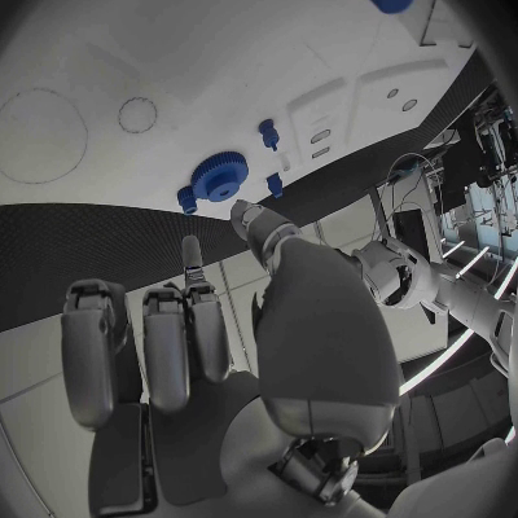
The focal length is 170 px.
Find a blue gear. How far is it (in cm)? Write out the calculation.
Pixel: (218, 176)
Endpoints: (193, 190), (246, 164)
Span in pixels = sqrt((246 - 193)^2 + (190 - 164)^2) = 59 px
True span ≈ 5.8 cm
Depth = focal length * true span / span in pixels = 170 * 5.8 / 59 = 16.7 cm
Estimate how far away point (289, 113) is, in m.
0.120
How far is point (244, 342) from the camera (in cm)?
157.4
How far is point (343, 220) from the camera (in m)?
1.251
